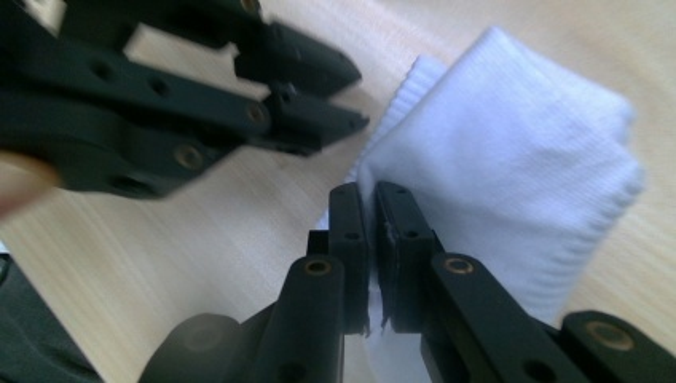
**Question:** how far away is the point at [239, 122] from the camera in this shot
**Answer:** Roughly 0.085 m

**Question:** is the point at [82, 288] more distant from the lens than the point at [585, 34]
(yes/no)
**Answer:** Yes

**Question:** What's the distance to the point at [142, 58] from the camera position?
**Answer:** Roughly 0.167 m

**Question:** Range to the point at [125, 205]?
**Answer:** Roughly 0.172 m

